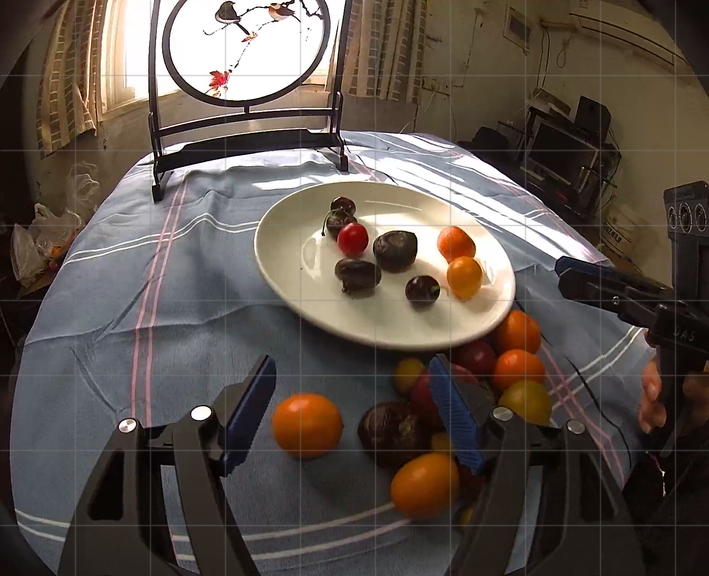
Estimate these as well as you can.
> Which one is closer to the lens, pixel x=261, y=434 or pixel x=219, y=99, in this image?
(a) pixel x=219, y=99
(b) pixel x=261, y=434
b
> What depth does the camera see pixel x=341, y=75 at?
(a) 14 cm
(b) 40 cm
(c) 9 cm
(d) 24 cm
b
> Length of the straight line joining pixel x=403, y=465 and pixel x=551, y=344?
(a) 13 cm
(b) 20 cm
b
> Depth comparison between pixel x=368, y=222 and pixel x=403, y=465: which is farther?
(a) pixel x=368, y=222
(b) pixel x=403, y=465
a
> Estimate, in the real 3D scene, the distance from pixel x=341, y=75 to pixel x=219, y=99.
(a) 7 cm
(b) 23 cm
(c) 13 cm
b
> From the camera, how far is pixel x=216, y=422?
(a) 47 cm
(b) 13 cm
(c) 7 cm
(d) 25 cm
c
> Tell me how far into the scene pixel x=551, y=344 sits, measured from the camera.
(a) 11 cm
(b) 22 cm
b
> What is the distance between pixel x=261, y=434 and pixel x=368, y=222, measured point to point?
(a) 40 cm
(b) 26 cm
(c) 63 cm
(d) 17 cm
b
